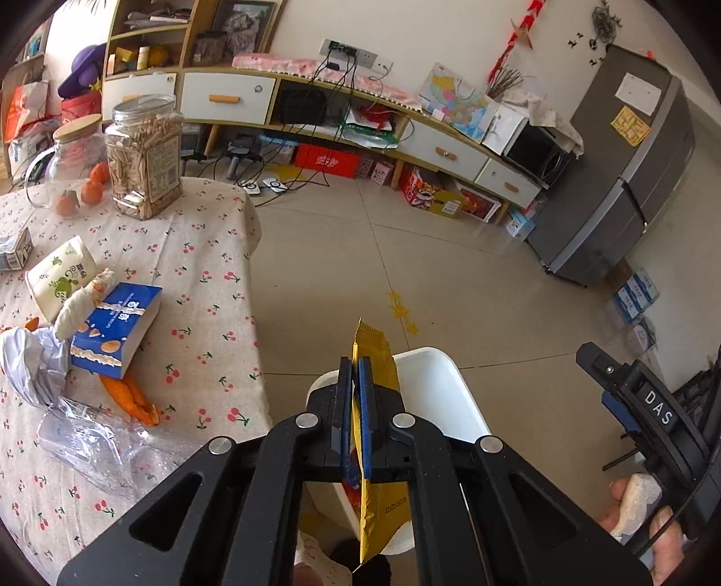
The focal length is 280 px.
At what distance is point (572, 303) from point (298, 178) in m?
1.717

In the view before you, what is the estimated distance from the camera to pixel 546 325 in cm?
106.0

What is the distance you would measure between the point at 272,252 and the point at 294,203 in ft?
0.927

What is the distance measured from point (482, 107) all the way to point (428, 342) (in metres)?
1.253

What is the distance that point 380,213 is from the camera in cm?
108.8

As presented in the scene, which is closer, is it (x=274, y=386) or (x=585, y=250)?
(x=274, y=386)

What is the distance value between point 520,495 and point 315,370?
559 millimetres

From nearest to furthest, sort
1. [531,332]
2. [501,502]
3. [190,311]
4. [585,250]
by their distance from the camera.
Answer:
1. [501,502]
2. [190,311]
3. [531,332]
4. [585,250]

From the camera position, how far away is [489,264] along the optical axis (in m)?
1.177

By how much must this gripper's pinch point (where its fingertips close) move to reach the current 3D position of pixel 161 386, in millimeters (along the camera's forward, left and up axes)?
(49, 160, -38)

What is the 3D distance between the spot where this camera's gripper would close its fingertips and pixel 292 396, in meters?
0.450

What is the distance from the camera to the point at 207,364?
21.2cm

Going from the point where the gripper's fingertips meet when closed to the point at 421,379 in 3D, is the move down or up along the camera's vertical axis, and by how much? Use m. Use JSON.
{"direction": "down", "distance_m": 0.090}

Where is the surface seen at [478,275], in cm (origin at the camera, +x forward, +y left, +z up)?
(107.2, -51.2, 9.5)

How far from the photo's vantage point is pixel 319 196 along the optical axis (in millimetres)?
1015

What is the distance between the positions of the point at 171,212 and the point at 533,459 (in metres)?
1.018

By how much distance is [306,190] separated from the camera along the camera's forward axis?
3.318ft

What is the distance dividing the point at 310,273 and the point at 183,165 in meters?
0.672

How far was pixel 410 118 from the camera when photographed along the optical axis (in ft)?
3.168

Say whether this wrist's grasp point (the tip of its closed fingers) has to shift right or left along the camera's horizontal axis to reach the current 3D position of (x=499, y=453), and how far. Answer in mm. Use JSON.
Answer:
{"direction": "right", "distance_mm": 40}

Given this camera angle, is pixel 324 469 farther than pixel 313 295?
No

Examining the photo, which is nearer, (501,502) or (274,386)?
(501,502)

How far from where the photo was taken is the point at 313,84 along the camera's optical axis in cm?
80.4

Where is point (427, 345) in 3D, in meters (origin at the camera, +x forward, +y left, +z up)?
(0.738, -0.197, -0.127)

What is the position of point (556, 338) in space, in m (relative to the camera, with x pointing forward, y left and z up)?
(1.032, -0.929, -0.184)

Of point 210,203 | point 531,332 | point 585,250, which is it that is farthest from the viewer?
point 585,250

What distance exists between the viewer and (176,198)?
0.315m
